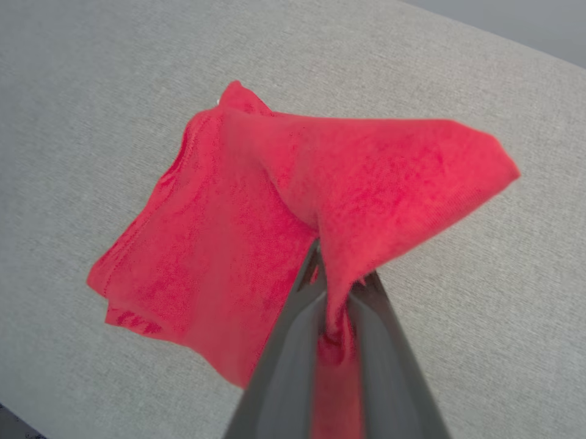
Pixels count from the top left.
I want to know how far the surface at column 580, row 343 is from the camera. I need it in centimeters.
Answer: About 19.1 centimeters.
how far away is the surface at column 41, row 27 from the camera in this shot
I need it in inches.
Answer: Depth: 12.7 inches.
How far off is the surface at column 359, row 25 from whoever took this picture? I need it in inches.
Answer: I'd estimate 11.5 inches.
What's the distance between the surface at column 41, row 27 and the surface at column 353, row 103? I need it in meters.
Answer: Just about 0.332 meters.
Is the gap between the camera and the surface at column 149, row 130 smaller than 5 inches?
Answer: nope
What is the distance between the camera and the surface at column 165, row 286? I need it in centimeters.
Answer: About 21.0 centimeters from the camera.
